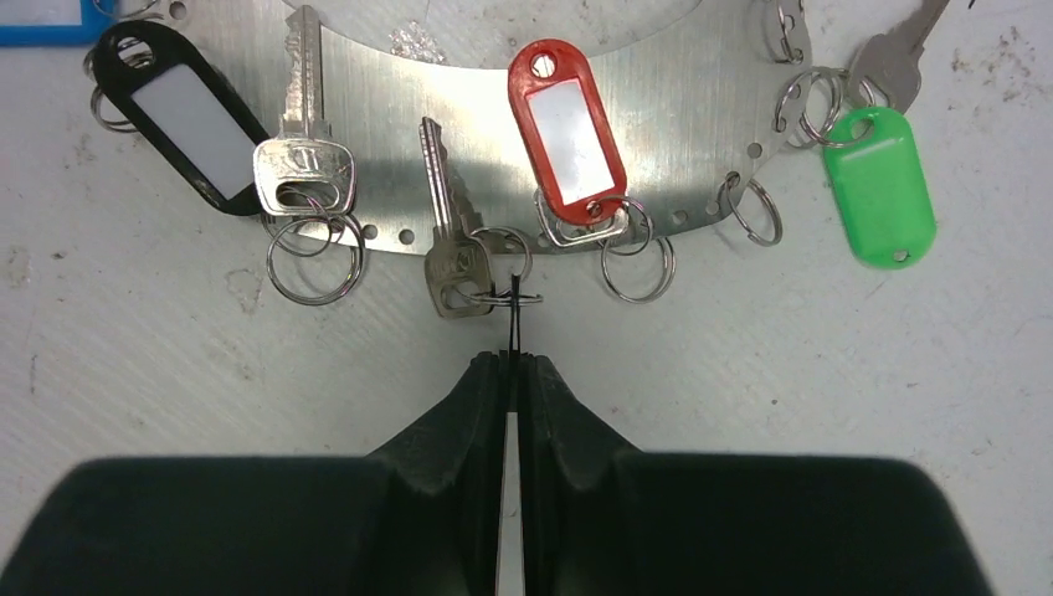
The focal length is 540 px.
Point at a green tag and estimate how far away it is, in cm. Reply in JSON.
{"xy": [881, 184], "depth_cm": 15.5}
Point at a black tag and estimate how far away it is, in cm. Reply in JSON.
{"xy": [186, 118], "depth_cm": 12.7}
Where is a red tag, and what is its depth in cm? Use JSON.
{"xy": [569, 130], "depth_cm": 14.3}
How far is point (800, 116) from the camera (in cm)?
15.6
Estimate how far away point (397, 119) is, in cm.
14.6
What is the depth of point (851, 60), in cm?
15.5
